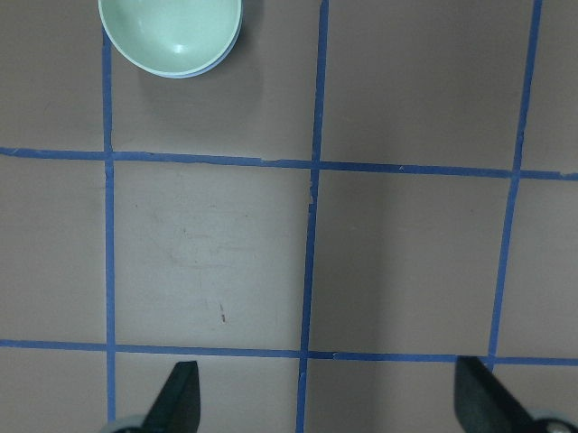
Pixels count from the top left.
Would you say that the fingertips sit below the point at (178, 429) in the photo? no
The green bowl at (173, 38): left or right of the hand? left
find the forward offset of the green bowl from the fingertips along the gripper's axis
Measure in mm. 332
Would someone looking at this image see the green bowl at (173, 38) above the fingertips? yes
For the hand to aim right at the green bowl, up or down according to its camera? up
